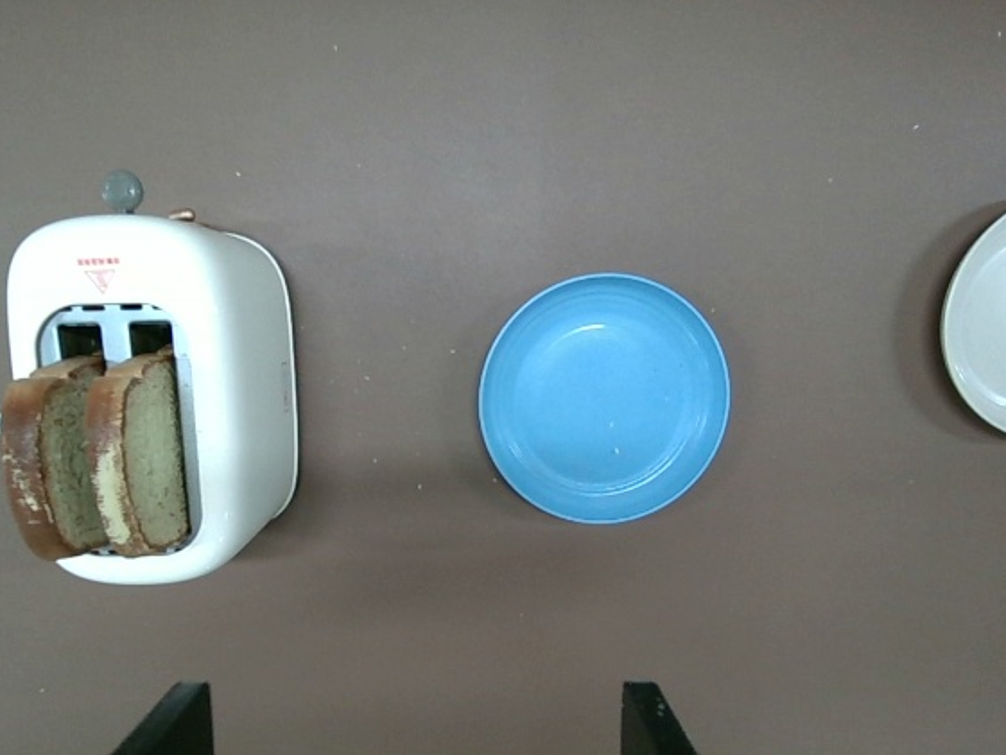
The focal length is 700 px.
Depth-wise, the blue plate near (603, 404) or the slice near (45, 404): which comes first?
the slice
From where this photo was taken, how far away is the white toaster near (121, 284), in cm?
39.4 centimetres
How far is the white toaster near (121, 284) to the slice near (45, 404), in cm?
8.4 centimetres
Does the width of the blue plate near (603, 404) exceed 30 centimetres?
no
